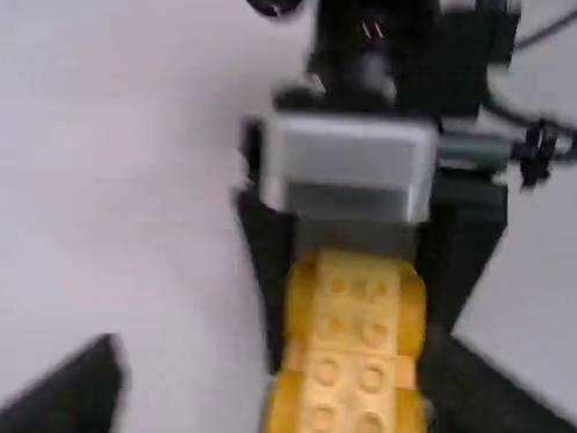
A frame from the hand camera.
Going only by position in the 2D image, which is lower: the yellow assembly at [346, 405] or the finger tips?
the yellow assembly at [346, 405]
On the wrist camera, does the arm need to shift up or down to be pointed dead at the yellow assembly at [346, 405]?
down
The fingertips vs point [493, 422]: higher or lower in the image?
higher
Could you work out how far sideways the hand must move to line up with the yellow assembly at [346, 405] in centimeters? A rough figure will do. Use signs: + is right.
3
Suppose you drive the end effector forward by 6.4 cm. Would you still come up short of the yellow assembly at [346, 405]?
no
